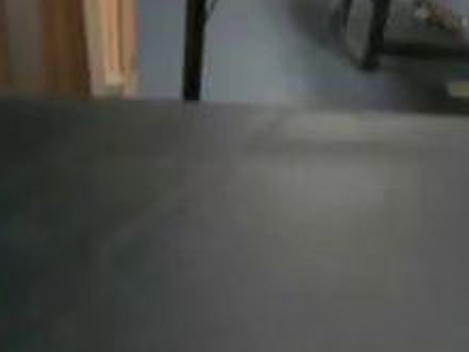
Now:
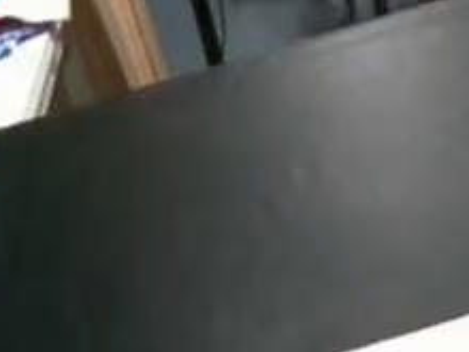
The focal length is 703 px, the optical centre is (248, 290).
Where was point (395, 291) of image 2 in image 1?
out of view
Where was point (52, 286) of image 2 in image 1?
out of view
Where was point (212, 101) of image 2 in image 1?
[204, 168]
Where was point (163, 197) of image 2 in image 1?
out of view
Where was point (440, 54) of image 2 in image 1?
out of view
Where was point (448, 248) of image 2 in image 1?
out of view
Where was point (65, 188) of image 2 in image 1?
out of view
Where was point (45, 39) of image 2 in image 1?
out of view
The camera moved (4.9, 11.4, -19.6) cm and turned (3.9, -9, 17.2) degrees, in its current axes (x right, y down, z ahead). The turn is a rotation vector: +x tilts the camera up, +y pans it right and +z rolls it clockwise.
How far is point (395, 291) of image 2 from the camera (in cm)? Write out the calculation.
Match in image 1: out of view, so can't triangulate
Estimated depth ≈ 34.4 cm
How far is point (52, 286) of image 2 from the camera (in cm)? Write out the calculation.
Match in image 1: out of view, so can't triangulate
Estimated depth ≈ 41.7 cm
